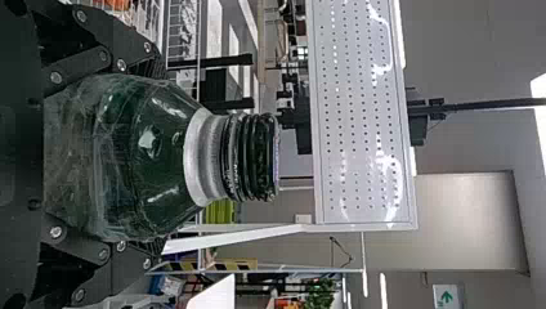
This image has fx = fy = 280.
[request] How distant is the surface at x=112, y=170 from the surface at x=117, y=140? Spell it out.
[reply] ten millimetres
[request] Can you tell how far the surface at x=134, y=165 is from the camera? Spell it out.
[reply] ninety-one millimetres
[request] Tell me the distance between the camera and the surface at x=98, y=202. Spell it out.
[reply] ninety-four millimetres
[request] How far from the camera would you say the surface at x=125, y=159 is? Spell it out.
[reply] ninety-one millimetres
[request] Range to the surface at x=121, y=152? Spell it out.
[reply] ninety-one millimetres
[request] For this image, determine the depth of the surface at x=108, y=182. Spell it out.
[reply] ninety-three millimetres
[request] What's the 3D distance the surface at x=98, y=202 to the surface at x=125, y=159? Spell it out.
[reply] eighteen millimetres
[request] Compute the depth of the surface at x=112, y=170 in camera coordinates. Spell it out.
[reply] ninety-two millimetres
